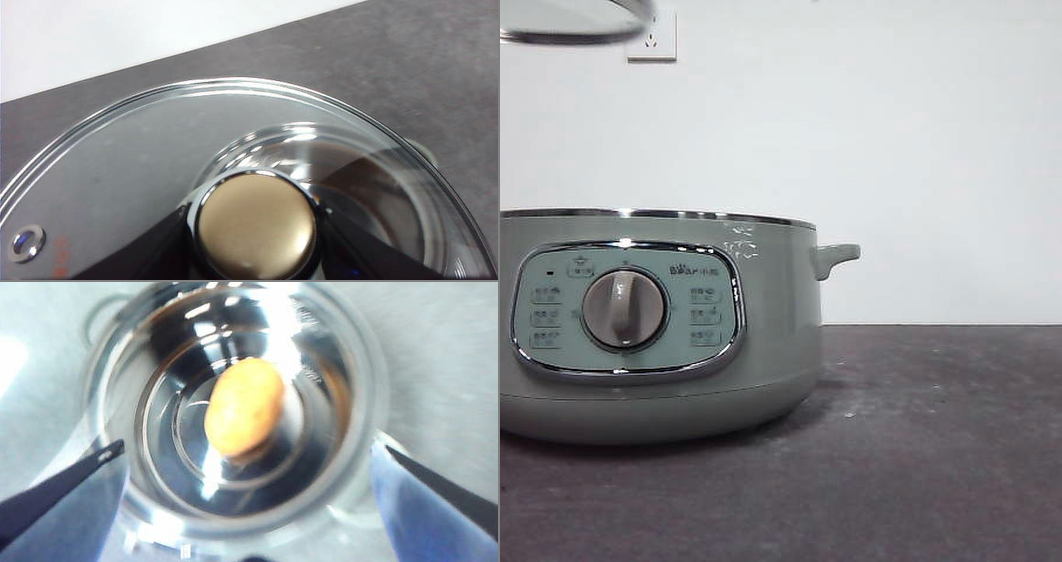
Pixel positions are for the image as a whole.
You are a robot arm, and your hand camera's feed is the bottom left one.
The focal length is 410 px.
[INFO] finger-to-potato at pixel [244, 407] gap: 0.201 m
